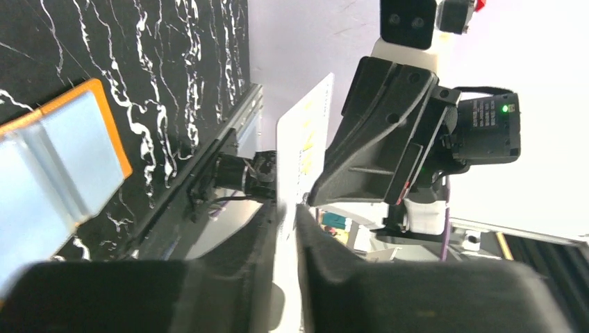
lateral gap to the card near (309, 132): right: 1.2 cm
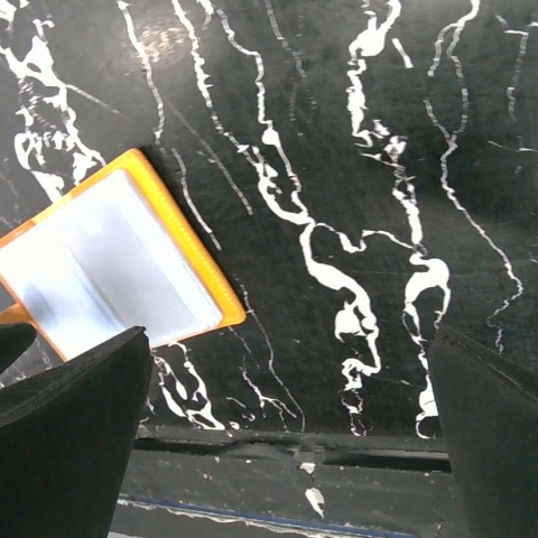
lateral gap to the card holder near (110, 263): left: 9.8 cm
